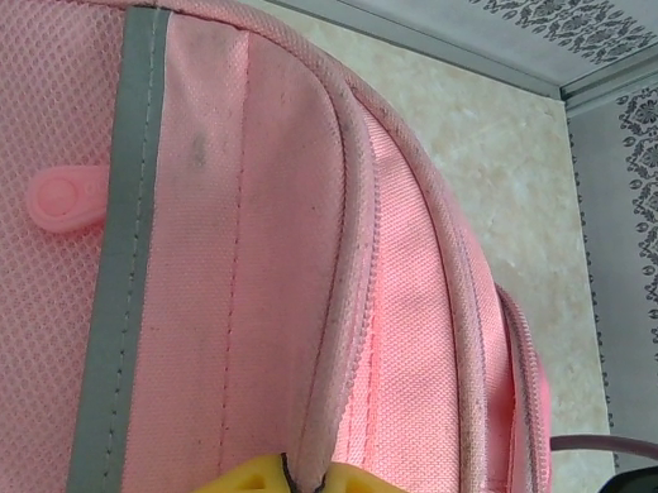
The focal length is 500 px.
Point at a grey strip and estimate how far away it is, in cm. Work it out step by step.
Position in the image: (99, 445)
Edges: (94, 303), (140, 309)
Apparent size = sqrt((140 - 94)^2 + (309 - 303)^2) = 46 px
Physical size: about 1.0 cm
Depth = focal length * physical size / apparent size = 500 * 1.0 / 46 = 10.9 cm
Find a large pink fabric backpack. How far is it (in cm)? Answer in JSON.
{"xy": [292, 300], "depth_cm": 10.3}
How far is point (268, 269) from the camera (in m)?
0.112
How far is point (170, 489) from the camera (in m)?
0.106
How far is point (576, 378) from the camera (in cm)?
61.5
